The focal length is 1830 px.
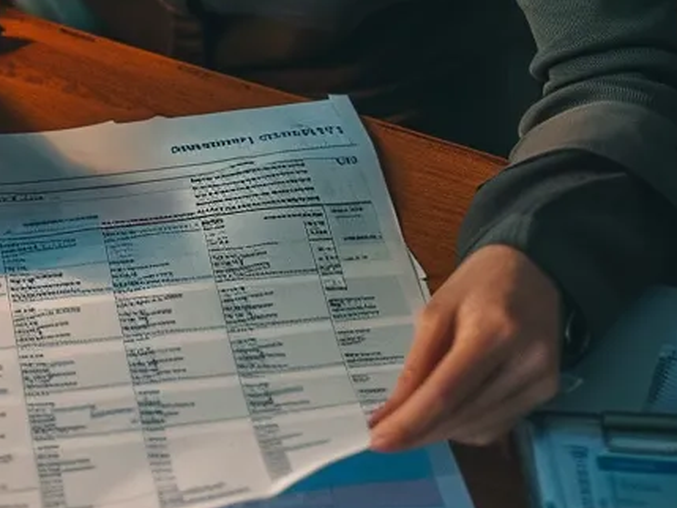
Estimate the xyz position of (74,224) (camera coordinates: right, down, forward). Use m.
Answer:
(-0.14, -0.02, 0.98)

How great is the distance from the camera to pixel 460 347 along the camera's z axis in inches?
34.3

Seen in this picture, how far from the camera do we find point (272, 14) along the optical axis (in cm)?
123

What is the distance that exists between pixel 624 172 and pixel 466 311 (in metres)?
0.14

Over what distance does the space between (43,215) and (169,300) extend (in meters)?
0.10

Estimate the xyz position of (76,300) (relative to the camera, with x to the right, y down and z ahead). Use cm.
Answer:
(-13, 2, 94)

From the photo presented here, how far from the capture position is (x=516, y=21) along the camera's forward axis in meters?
1.34

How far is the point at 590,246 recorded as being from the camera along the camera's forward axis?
0.94 meters

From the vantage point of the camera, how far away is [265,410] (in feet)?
2.91

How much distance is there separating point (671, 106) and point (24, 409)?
0.38m

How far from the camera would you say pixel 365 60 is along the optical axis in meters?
1.27

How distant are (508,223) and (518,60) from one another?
0.43 meters

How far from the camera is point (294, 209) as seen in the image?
1.01 metres

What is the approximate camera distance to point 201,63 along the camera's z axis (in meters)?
1.28

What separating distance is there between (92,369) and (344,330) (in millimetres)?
129

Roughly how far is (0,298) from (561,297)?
0.91 feet

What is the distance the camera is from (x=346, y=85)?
4.15 ft

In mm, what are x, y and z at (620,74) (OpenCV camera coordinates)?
(147, -96, 1028)
